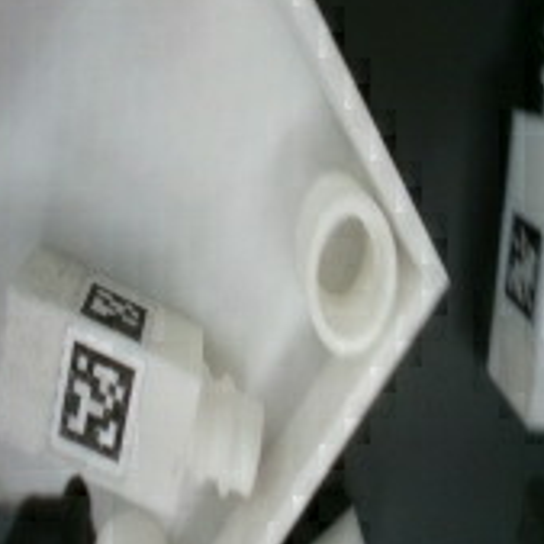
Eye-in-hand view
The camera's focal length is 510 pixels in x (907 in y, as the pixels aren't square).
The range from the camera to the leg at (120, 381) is 6.6 inches.
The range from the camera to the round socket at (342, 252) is 8.0 inches.
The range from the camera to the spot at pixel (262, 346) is 8.1 inches.
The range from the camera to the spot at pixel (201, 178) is 7.6 inches.
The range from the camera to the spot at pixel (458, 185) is 8.2 inches.
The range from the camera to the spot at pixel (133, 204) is 7.5 inches.
